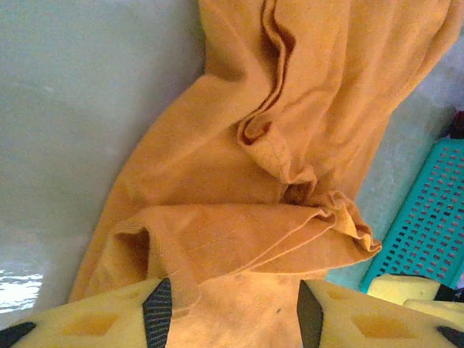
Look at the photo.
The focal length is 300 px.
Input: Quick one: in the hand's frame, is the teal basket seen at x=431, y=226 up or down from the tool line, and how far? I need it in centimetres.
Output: 20 centimetres down.
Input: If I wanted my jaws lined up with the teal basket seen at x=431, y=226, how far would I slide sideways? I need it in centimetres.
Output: 28 centimetres to the right.
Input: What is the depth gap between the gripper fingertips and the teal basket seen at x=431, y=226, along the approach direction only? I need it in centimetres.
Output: 28 centimetres.
